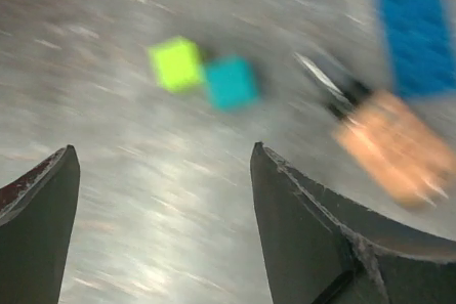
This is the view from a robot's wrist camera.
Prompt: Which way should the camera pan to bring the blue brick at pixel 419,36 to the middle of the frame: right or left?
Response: right

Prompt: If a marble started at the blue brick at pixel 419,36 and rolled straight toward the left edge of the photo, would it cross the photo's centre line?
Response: yes

